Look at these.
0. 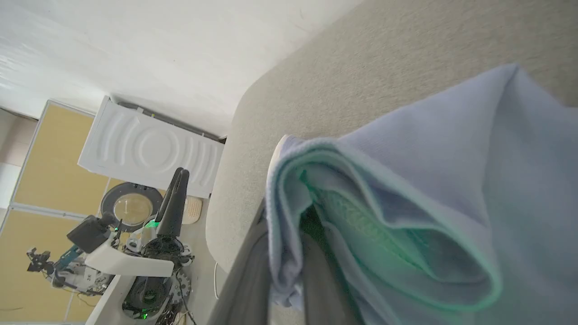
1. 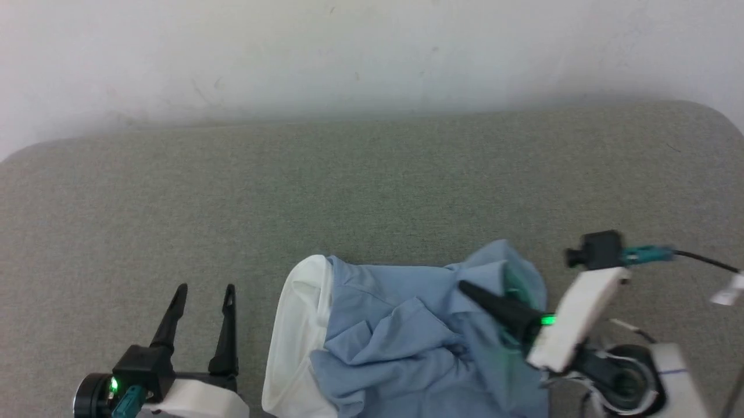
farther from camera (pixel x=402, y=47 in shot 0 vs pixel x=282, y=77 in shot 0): pixel x=282, y=77 in shot 0
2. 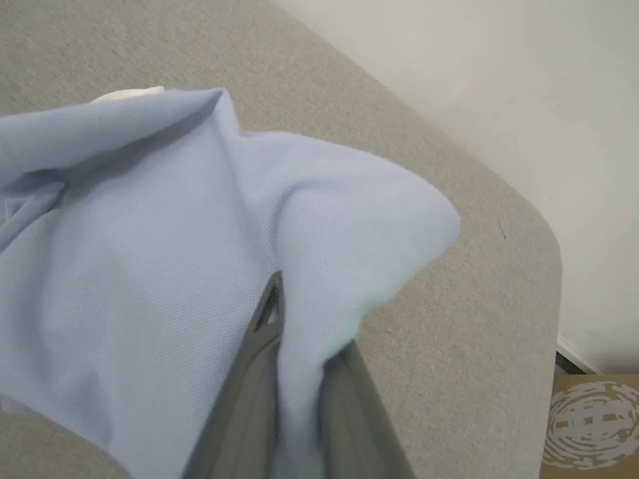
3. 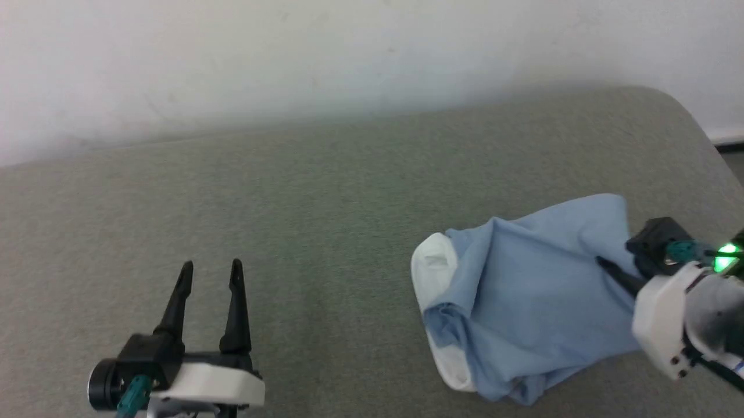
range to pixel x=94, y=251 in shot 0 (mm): 243
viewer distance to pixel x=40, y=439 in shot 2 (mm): 164
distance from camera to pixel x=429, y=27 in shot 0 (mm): 204
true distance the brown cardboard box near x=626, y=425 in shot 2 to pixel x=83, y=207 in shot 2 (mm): 987
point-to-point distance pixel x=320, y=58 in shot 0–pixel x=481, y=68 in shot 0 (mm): 229
